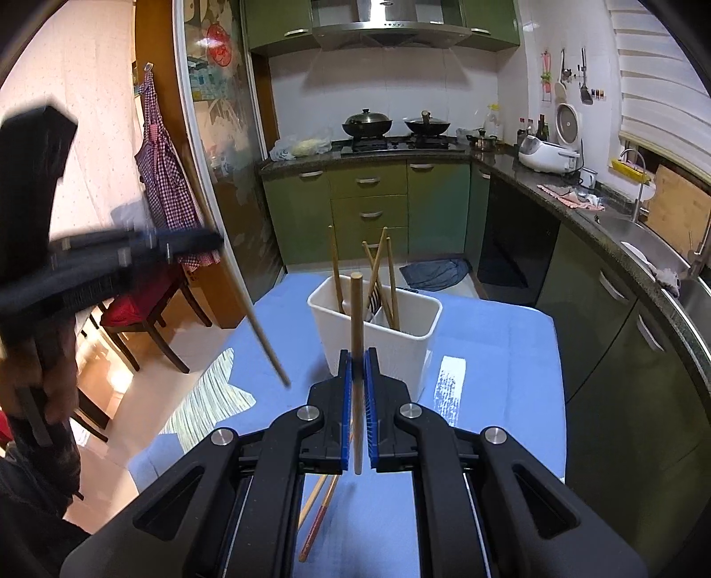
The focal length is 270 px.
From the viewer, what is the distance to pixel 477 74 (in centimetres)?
141.0

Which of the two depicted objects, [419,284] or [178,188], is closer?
[178,188]

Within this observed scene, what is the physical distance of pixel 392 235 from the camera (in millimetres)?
1749

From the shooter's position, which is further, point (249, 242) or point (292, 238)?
point (292, 238)

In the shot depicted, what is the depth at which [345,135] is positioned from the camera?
71.02 inches

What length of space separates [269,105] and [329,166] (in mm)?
784

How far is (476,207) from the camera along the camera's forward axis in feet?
4.762

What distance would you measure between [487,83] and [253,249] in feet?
6.876

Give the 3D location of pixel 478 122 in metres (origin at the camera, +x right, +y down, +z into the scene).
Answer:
(0.976, -1.324, 1.657)

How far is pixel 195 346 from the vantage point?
1466 millimetres

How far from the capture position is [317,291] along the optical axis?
32.1 cm

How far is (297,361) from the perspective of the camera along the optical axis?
440 millimetres

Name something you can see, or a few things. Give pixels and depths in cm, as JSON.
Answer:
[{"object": "counter", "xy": [498, 356], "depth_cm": 39.6}, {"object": "white plastic rectangular bin", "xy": [400, 338], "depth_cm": 25.9}]

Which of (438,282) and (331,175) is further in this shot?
(438,282)

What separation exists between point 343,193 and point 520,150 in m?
1.058

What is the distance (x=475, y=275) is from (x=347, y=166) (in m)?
1.040

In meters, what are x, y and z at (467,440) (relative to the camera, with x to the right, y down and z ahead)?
(0.035, 0.044, 0.069)

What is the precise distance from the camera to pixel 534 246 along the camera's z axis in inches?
34.91
